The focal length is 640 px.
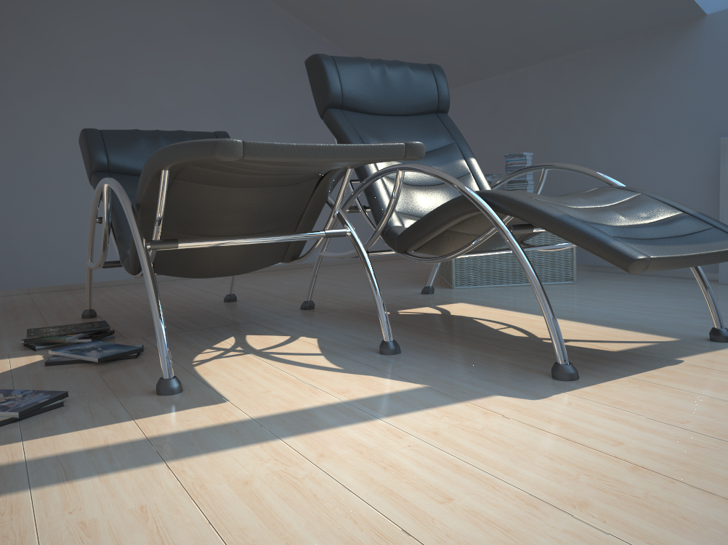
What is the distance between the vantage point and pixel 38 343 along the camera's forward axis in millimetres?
2625

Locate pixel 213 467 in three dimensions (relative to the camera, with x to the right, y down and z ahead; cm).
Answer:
(-30, 40, 130)

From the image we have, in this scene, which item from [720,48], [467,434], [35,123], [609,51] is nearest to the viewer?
[467,434]

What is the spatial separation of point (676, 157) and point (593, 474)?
10.6ft

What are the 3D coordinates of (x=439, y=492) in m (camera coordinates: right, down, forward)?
(0.13, 0.39, 1.15)

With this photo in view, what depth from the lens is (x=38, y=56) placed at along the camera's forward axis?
451cm

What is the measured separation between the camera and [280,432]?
4.90 ft

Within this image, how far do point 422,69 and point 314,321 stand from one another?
1.42 meters

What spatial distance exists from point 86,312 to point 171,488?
2.37m

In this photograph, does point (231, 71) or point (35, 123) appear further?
point (231, 71)

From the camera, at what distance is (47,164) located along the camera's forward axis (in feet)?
15.0

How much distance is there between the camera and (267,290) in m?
4.16

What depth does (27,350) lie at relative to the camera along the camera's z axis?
256 centimetres

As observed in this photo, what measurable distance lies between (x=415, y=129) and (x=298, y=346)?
135 centimetres

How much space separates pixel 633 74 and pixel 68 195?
395 cm

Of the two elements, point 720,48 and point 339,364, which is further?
point 720,48

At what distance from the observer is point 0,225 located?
446 centimetres

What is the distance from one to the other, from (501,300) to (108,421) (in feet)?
7.15

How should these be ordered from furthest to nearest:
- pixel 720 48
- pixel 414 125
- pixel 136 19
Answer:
pixel 136 19, pixel 720 48, pixel 414 125

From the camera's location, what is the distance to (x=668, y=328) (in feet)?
8.06

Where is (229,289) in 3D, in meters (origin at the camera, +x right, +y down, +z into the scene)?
(-0.77, 0.10, 3.69)

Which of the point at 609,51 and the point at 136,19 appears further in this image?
the point at 136,19

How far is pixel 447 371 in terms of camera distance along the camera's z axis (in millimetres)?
1962
